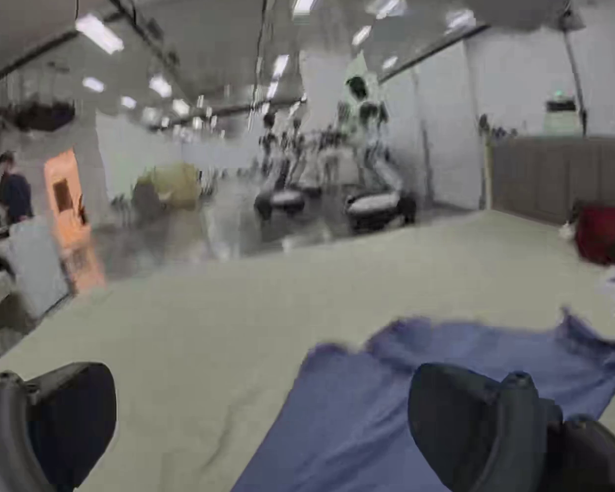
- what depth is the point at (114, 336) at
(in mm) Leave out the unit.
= 628
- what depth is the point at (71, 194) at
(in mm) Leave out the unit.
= 5200
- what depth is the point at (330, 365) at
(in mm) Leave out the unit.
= 482
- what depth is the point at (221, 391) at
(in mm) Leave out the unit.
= 442
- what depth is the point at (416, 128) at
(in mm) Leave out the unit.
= 3341
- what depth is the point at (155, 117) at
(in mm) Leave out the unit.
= 6524
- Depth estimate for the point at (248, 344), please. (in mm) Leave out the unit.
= 579
